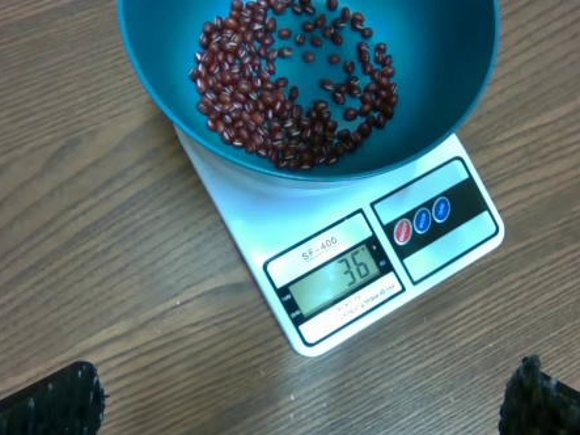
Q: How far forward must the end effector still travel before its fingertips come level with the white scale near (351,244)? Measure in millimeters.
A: 151
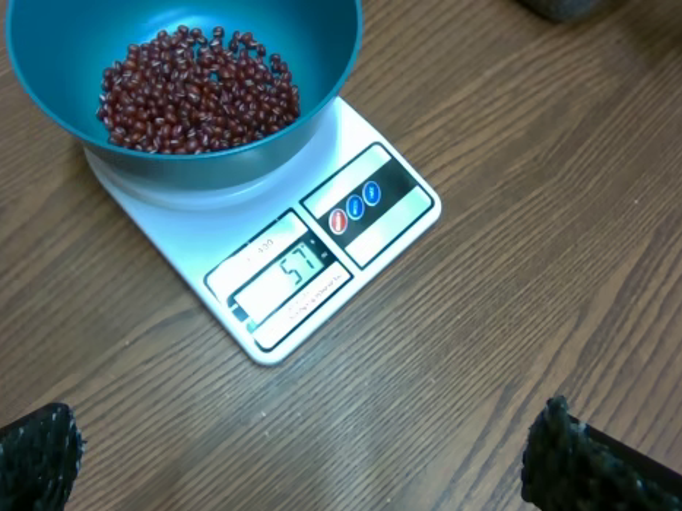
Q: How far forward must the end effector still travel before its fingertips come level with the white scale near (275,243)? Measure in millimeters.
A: 181
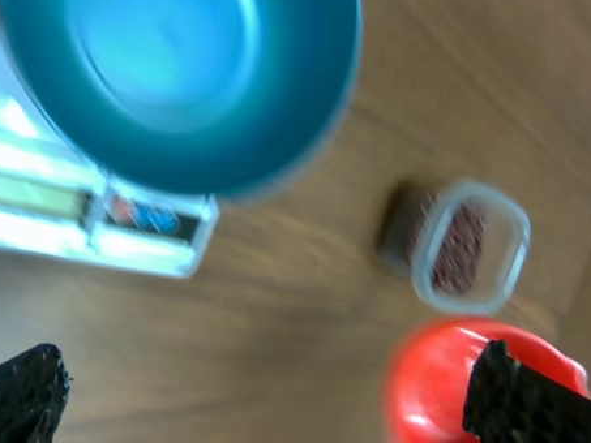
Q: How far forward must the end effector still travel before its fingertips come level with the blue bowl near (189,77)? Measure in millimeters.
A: 186
